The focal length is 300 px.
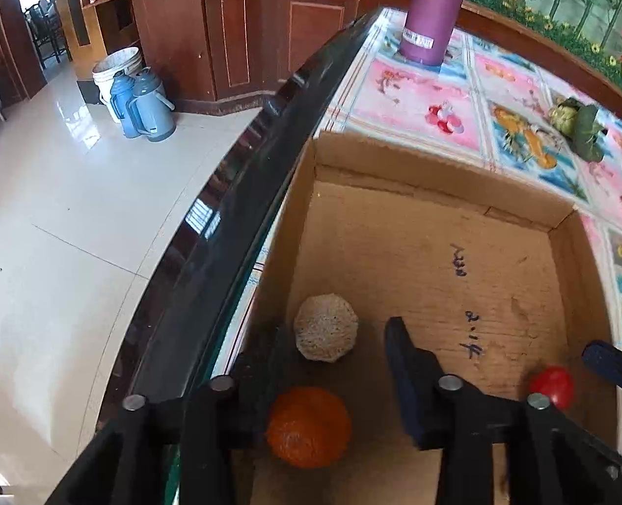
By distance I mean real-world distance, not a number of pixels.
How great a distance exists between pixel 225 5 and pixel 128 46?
0.852m

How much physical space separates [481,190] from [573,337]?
12.7 cm

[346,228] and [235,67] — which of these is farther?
[235,67]

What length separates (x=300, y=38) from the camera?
3.536 ft

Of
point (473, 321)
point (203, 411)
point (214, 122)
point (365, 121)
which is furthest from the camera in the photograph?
point (214, 122)

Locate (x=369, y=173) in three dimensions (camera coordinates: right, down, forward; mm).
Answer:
(38, -51, 189)

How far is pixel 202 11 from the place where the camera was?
88.7 centimetres

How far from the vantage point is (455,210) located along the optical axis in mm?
194

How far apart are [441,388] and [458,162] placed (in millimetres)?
149

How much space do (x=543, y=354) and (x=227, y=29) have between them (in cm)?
145.0

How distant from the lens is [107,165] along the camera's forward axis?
123.4 centimetres

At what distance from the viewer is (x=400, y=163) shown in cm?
17.7

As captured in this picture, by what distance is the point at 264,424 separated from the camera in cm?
7.1

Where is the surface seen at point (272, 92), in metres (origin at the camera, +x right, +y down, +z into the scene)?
(-0.209, -0.815, 1.380)

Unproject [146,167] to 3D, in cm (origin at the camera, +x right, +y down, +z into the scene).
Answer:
(-77.9, -39.0, 122.2)

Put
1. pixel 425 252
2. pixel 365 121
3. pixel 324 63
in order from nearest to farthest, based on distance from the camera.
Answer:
1. pixel 425 252
2. pixel 365 121
3. pixel 324 63

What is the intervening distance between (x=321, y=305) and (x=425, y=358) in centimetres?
5.6

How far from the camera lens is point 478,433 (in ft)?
0.177

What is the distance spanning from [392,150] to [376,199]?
35mm

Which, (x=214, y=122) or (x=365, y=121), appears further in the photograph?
(x=214, y=122)

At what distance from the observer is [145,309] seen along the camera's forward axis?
0.160 metres

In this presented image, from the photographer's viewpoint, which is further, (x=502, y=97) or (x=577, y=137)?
(x=502, y=97)

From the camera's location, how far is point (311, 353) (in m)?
0.127
